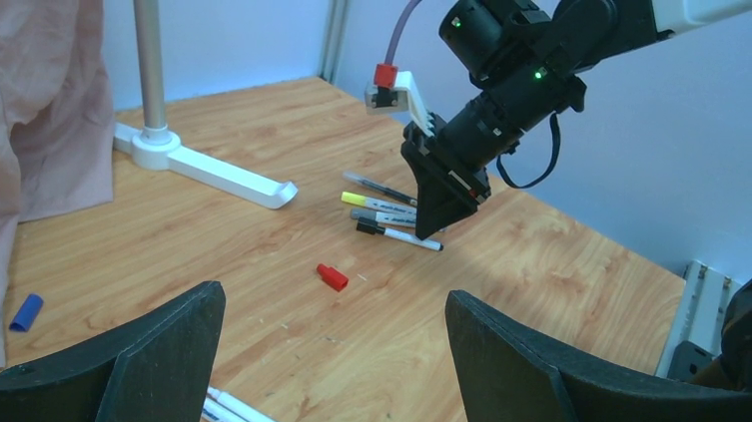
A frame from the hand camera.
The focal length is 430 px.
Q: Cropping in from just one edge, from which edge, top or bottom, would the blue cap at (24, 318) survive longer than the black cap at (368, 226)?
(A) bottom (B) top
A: (B) top
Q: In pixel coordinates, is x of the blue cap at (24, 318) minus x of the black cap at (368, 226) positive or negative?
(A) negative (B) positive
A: (A) negative
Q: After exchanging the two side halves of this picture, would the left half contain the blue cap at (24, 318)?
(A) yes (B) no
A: (B) no
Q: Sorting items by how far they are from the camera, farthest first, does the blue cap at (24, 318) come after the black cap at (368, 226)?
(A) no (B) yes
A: (B) yes
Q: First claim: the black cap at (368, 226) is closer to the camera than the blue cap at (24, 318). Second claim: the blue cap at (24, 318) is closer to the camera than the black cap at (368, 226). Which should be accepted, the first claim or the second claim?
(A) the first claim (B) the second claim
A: (B) the second claim
